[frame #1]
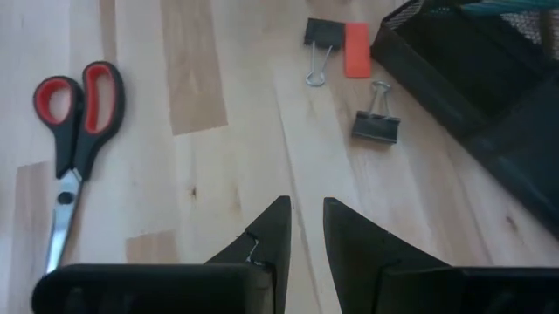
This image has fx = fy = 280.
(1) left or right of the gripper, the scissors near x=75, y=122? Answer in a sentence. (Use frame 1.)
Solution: To bring the tool in line with the scissors near x=75, y=122, nudge it left.
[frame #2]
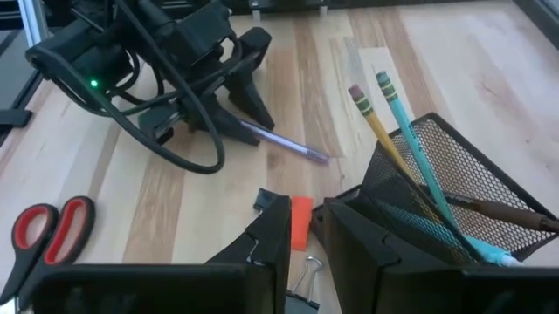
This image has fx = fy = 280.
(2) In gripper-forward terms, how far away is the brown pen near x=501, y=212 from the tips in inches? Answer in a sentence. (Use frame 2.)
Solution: Along the gripper's pointing direction, the brown pen near x=501, y=212 lies ahead of the fingertips by 2.3 in.
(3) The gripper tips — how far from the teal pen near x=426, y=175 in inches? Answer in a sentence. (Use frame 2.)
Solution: Measured at the fingertips, my distance to the teal pen near x=426, y=175 is 4.8 in.
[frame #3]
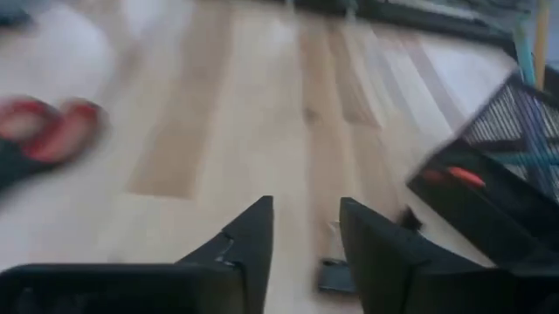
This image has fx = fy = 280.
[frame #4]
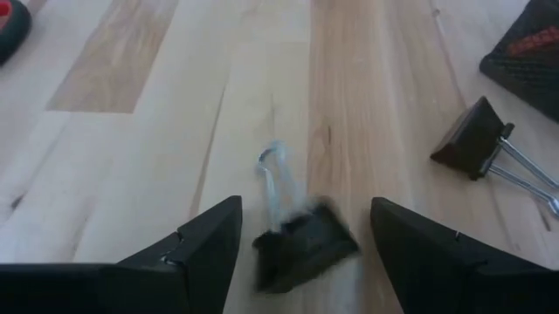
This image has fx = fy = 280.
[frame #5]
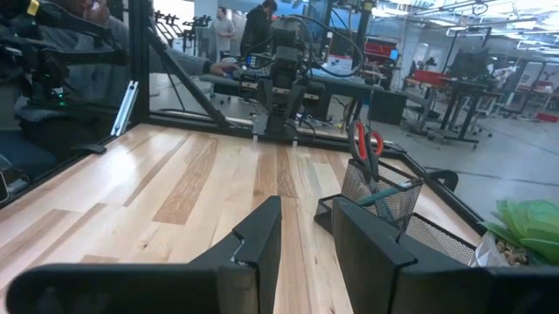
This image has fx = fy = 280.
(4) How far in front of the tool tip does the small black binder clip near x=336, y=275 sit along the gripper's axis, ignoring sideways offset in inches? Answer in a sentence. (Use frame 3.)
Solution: The remaining forward travel before the fingers are even with the small black binder clip near x=336, y=275 is 1.8 in.
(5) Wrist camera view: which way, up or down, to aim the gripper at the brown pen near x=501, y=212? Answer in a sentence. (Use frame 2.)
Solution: To point right at the brown pen near x=501, y=212, the image-frame shift for the gripper is down.
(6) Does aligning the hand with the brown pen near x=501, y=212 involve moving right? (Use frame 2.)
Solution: yep
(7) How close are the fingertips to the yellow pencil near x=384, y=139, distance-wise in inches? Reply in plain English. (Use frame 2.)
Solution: Straight-line range from the fingertips to the yellow pencil near x=384, y=139: 4.1 in.
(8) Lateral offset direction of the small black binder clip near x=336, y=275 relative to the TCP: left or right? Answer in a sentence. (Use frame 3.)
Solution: To line up with the small black binder clip near x=336, y=275, the gripper must shift right.
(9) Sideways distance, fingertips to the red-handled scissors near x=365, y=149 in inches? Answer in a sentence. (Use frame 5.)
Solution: In the left-right direction, the red-handled scissors near x=365, y=149 are displaced from the claw by 4.6 in to the right.
